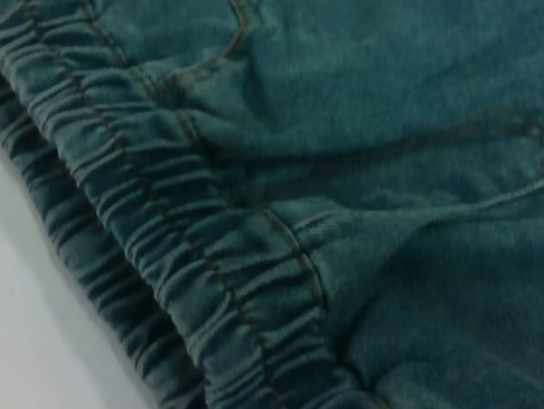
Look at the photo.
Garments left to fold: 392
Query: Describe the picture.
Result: A close-up, slightly blurry view shows a blue-green denim garment with a gathered elastic waistband and brown stitching, lying on a pale surface.
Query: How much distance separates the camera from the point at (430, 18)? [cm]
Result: 31.7
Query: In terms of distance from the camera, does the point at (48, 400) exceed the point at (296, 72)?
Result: nope
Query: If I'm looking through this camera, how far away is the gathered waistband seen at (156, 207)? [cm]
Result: 23.3
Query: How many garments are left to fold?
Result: 392 garments
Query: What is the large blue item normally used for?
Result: It is normally worn as clothing on the lower body.
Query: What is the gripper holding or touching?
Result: No gripper is visible in the picture, so it can't be seen holding or touching anything.
